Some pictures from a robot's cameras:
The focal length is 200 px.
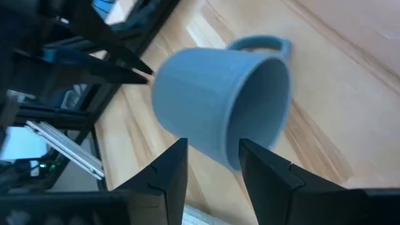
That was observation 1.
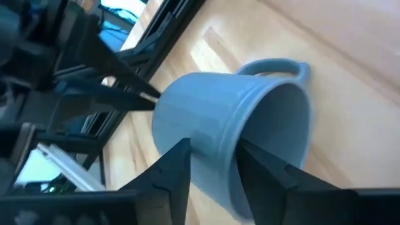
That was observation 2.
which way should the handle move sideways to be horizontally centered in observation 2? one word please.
left
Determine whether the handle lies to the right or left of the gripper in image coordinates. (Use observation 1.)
right
